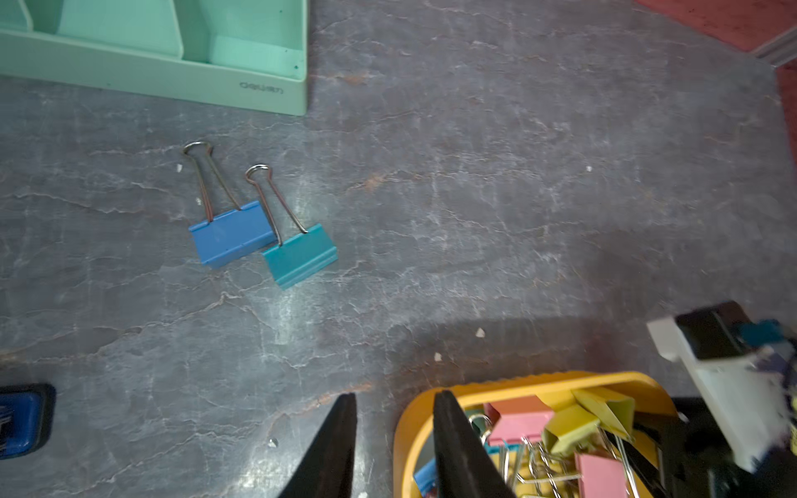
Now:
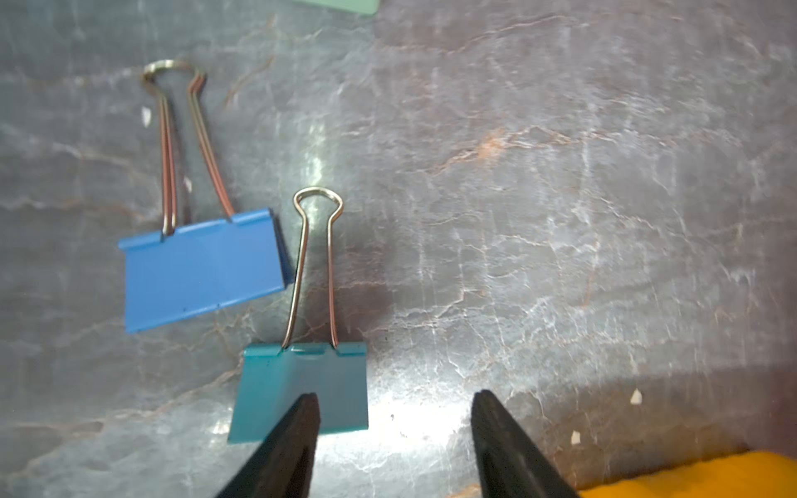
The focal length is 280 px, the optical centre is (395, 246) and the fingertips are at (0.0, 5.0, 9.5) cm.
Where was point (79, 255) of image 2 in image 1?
[138, 237]
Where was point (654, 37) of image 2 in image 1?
[474, 120]
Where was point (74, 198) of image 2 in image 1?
[139, 208]
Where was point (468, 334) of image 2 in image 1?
[361, 287]
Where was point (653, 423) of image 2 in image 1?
[494, 351]
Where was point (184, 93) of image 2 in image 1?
[205, 156]
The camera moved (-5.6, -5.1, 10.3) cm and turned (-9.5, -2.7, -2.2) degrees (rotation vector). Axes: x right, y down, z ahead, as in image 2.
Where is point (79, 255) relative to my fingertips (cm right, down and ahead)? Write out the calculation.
In image 1: (138, 237)
Lens distortion: small
Corrected for the turn = (138, 237) rotated by (9.5, 2.7, 2.2) degrees = (158, 182)
Shift in x = 158 - 79 = 79 px
Pixels from centre = 158 - 395 = -237 px
Depth = (focal length × move right - pixels from centre × move ahead) / shift = (280 × (-5.6) - (-237) × 10.3) / 79 = (-1568 - (-2441.1)) / 79 = 873.1 / 79 = 11.1 cm
Right of the camera = (x - centre x) × depth / focal length = (79 - 395) × 11.1 / 280 = -12.5 cm
Down from the camera = (y - centre y) × depth / focal length = (255 - 246) × 11.1 / 280 = 0.4 cm
Offset = (right, down, depth) - fingertips = (-12.5, 0.4, 11.1) - (0.0, 5.0, 9.5) = (-12.5, -4.6, 1.6) cm
Between the fingers? no
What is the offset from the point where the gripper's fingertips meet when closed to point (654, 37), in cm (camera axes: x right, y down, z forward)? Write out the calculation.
In image 1: (474, 120)
Lens distortion: small
Corrected for the turn = (474, 120) rotated by (9.5, 2.7, 2.2) degrees = (503, 60)
Shift in x = 503 - 654 = -151 px
Pixels from centre = 503 - 395 = 108 px
Depth = (focal length × move right - pixels from centre × move ahead) / shift = (280 × (-5.6) - 108 × 10.3) / (-151) = (-1568 - 1112.4) / (-151) = -2680.4 / (-151) = 17.8 cm
Right of the camera ≈ 16.6 cm
Down from the camera ≈ -12.6 cm
Offset = (right, down, depth) - fingertips = (16.6, -12.6, 17.8) - (0.0, 5.0, 9.5) = (16.6, -17.6, 8.3) cm
Between the fingers? no
